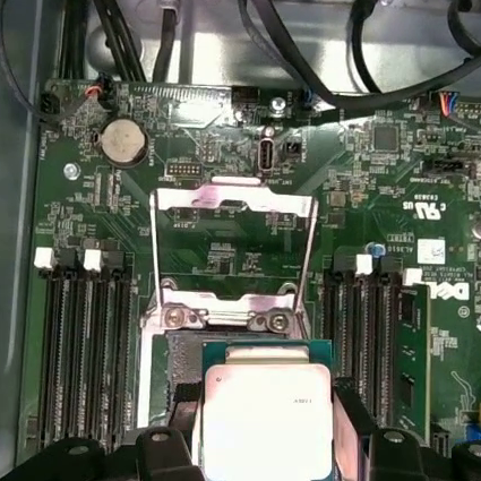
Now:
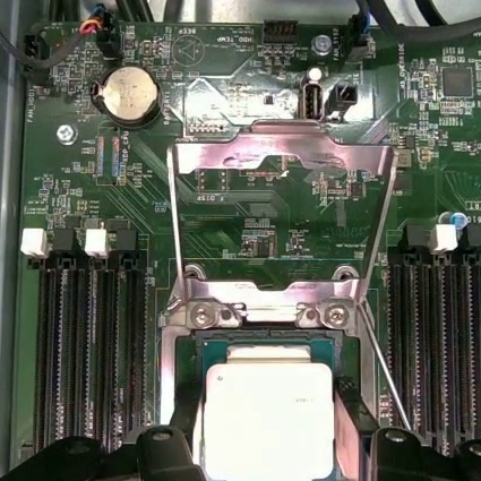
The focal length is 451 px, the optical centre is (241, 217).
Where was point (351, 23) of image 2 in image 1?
[299, 91]
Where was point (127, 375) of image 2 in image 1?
[113, 363]
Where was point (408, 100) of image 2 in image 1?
[345, 151]
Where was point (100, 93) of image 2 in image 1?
[99, 140]
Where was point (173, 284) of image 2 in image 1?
[152, 293]
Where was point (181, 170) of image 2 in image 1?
[160, 207]
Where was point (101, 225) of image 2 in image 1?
[96, 245]
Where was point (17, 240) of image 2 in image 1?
[29, 253]
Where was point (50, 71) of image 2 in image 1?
[60, 122]
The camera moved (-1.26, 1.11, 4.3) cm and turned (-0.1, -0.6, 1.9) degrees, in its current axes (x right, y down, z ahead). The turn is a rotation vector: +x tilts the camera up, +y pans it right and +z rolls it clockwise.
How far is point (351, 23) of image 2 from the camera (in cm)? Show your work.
Match in image 1: (299, 91)
Lens distortion: small
Corrected for the turn = (299, 91) rotated by (0.1, 0.6, -1.9) degrees = (300, 88)
Shift in y = 88 - 23 = 65 px
Pixels from centre = 88 - 217 = -129 px
Depth = (focal length × move down - pixels from centre × move ahead) / shift = (451 × 1.11 - (-129) × 4.3) / 65 = (500.61 - (-554.7)) / 65 = 1055.31 / 65 = 16.2 cm
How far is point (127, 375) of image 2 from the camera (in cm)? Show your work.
Match in image 1: (113, 363)
Lens distortion: small
Corrected for the turn = (113, 363) rotated by (0.1, 0.6, -1.9) degrees = (123, 366)
Shift in y = 366 - 375 = -9 px, too small to triangulate
Depth by eye ≈ 15.6 cm
